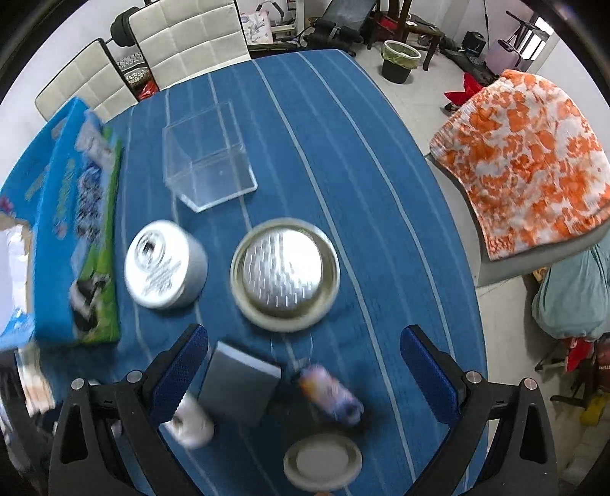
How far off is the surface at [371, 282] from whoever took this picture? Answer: The distance from the camera to the surface at [371, 282] is 185 millimeters.
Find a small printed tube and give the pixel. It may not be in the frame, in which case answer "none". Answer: [329, 393]
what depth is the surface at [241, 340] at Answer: The surface at [241, 340] has a depth from the camera of 175 millimeters.
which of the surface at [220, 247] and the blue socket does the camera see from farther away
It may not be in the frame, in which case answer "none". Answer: none
